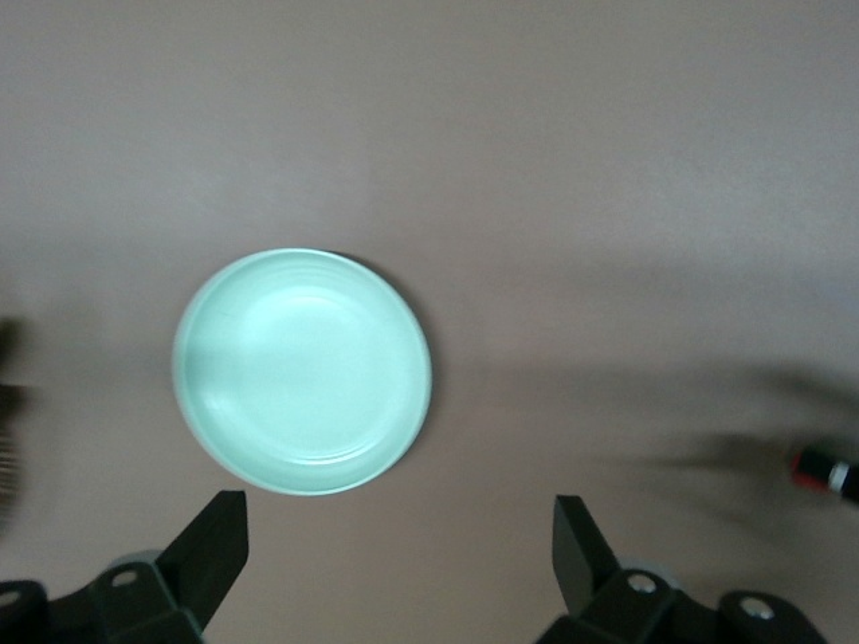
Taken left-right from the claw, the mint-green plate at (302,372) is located 97 millimetres left.
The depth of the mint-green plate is 426 millimetres.
